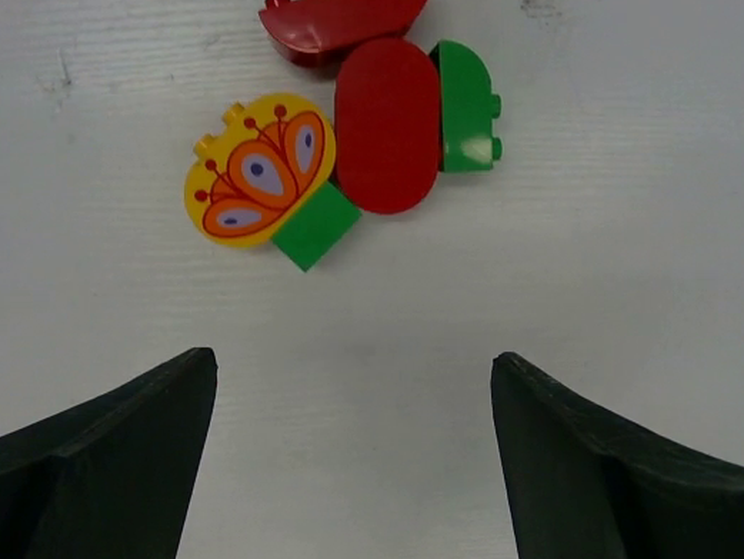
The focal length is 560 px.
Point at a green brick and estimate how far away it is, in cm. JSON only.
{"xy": [464, 106], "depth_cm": 20.3}
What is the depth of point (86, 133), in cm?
22.3
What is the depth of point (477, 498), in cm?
27.8
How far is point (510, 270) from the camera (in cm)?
25.2
